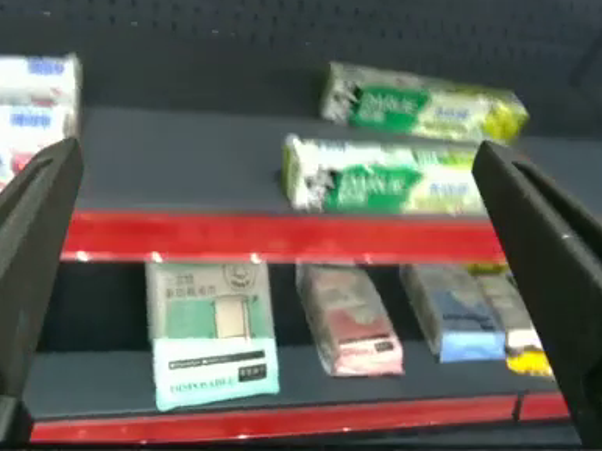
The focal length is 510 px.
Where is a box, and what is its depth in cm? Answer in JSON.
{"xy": [390, 100], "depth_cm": 54.2}
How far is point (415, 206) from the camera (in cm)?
45.5
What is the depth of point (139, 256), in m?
0.423
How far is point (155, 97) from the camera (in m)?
0.523
